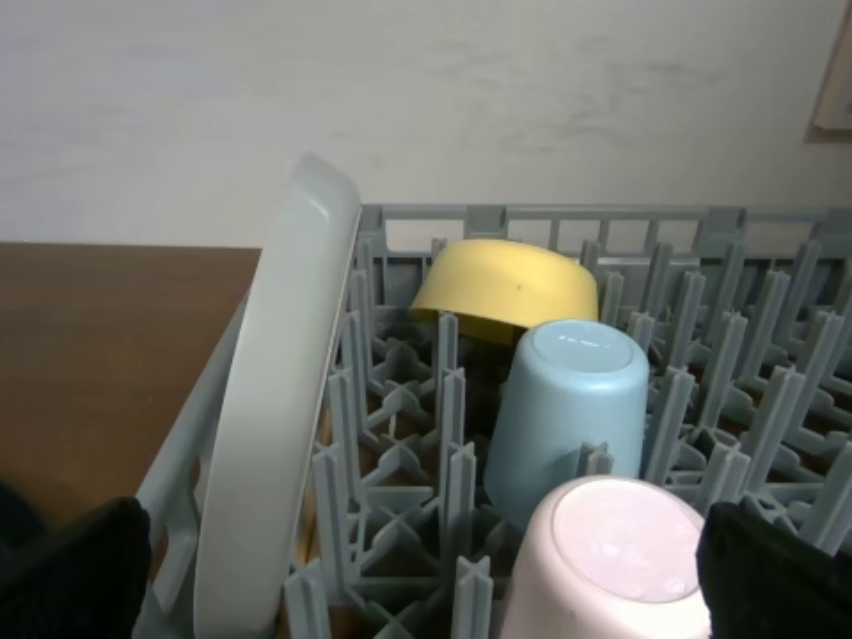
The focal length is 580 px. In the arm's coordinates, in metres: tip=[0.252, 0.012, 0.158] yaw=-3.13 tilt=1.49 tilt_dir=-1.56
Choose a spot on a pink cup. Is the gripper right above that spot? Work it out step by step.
Pink cup: at (622, 560)
Going straight down, the gripper lands: below the picture
Gap right in the picture ≈ 0.055 m
Gap up in the picture ≈ 0.042 m
Picture right, in the arm's axes = (cos(yaw), sin(yaw)) = (cos(-3.13), sin(-3.13)) = (-1.000, -0.012)
Picture up, in the arm's axes = (-sin(yaw), cos(yaw)) = (0.012, -1.000)
Move = gap right × picture right + gap up × picture up = 0.055 × (-1.000, -0.012) + 0.042 × (0.012, -1.000) = (-0.054, -0.043) m
Target = tip + move = (0.252, 0.012) + (-0.054, -0.043) = (0.198, -0.031) m
Distance to move = √((-0.054)² + (-0.043)²) = 0.069 m
Lined up (within 0.02 m)? 0.069 ≥ 0.02, so no
